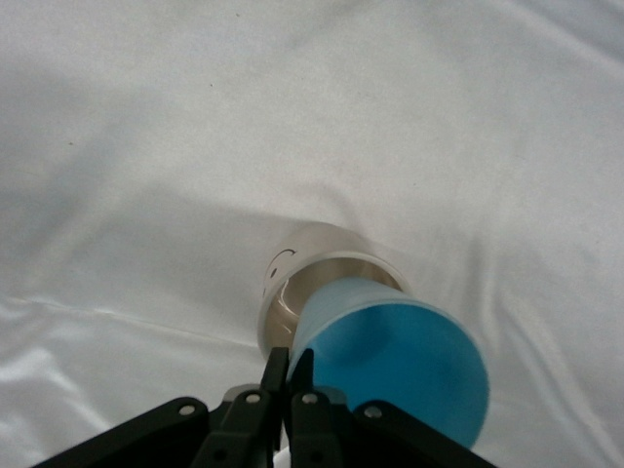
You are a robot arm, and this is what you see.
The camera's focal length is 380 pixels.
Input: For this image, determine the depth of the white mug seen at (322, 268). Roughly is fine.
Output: 0.28 m
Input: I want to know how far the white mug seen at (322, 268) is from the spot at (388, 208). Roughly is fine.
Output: 0.07 m
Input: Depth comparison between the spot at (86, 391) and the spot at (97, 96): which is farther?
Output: the spot at (86, 391)
